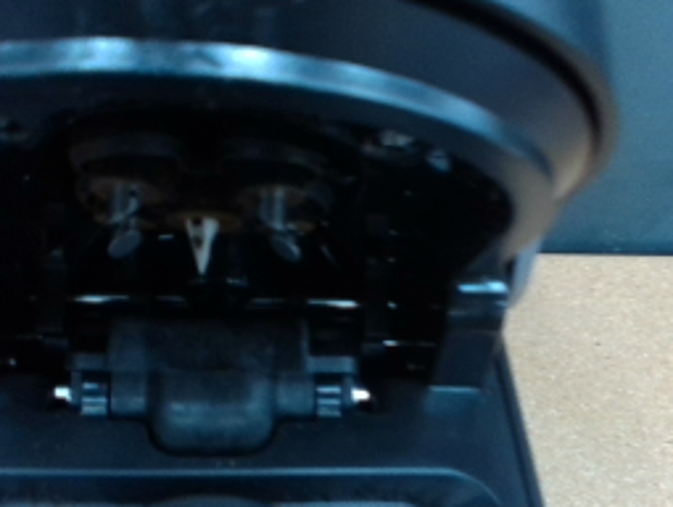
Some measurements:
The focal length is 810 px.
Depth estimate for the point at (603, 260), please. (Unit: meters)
0.572 m
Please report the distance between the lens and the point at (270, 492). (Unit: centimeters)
14.7 cm
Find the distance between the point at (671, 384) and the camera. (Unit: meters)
0.505 m
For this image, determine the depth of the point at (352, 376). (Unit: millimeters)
157 mm
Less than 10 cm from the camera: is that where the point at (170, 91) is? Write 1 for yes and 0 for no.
1
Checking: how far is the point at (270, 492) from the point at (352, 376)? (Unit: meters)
0.027 m
